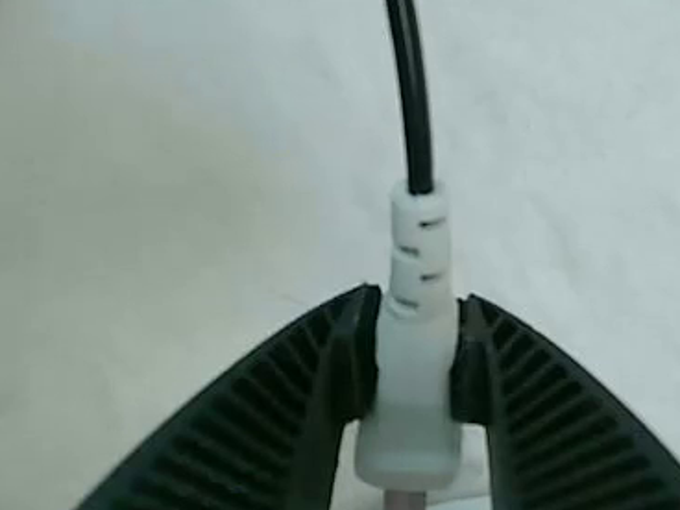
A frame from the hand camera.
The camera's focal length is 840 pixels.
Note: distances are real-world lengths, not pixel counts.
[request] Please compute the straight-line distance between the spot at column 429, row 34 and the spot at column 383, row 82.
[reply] 1.5 centimeters
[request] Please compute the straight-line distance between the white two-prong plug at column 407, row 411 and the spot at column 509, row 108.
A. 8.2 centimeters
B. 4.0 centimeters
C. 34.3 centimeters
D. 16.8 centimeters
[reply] A
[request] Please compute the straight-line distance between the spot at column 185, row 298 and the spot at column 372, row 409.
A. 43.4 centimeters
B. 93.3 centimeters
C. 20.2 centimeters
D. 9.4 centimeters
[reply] D
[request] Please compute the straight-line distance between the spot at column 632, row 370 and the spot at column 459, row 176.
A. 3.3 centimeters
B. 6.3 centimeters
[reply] B
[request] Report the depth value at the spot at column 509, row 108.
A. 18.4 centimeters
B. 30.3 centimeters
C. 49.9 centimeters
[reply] A
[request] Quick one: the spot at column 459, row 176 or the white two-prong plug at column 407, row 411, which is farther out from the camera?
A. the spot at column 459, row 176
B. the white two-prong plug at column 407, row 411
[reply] A
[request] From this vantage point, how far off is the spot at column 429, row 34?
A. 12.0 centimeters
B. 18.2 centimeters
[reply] B
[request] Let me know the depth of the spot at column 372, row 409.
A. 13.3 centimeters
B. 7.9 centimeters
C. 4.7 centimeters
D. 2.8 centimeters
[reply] A
